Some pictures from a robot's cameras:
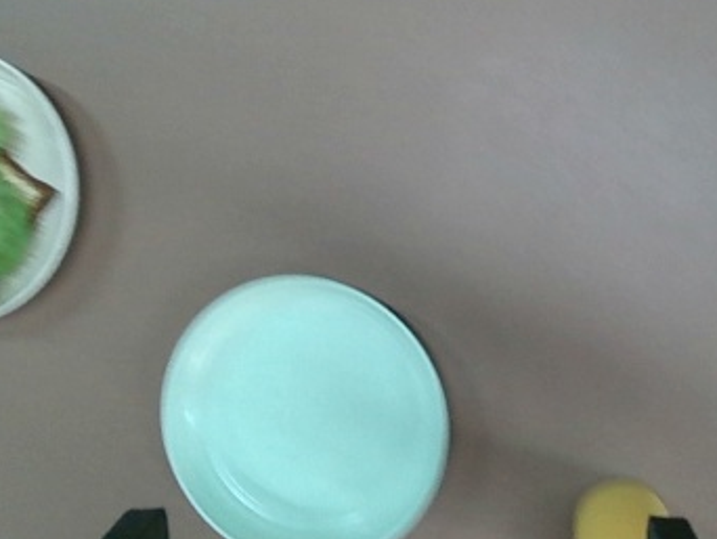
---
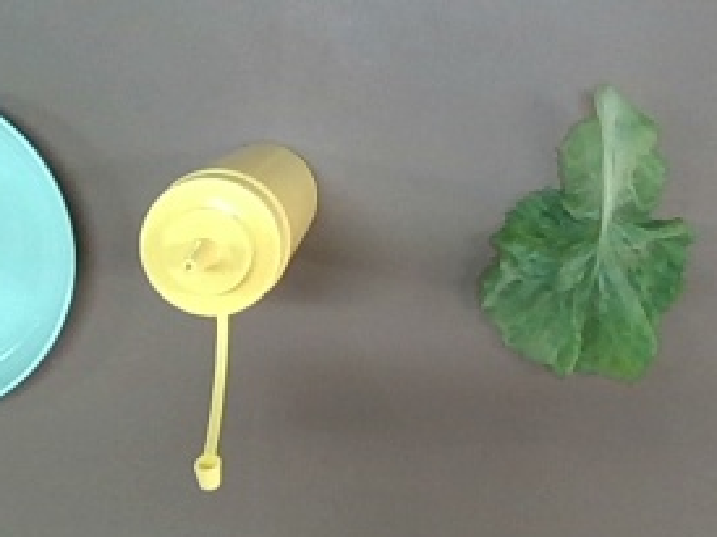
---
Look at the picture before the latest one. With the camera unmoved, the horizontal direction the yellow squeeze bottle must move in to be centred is left.
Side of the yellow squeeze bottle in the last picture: left.
